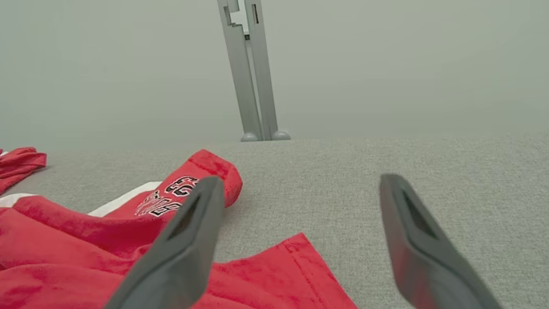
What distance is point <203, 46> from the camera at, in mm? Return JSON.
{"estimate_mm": 781}
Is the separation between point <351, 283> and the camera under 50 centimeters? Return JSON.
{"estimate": true}
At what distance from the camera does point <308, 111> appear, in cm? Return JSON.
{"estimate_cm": 81}
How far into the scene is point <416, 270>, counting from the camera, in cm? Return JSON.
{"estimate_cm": 8}
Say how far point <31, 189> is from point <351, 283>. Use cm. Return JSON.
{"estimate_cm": 39}
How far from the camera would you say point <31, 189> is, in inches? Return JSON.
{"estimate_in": 18}
